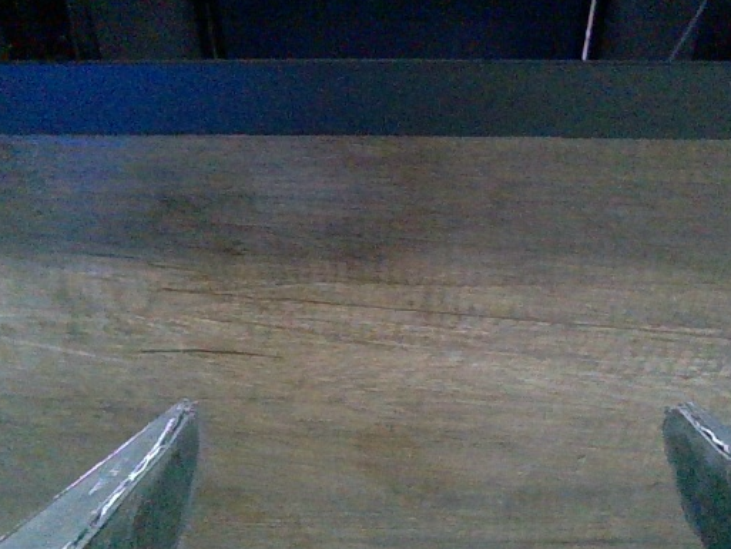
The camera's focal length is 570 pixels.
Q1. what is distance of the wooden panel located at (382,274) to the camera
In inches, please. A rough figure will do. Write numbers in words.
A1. ten inches

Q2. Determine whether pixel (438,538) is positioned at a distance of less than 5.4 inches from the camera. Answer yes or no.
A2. no

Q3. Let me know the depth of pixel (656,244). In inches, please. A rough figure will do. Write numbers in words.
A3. nine inches

